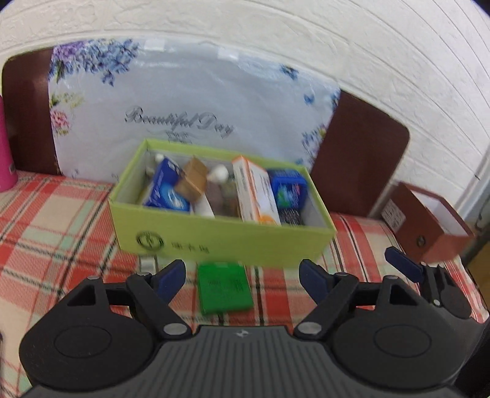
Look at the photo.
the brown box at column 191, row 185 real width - 3.6 centimeters
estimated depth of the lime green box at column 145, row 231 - 24.6 centimeters
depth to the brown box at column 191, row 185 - 27.0 centimeters
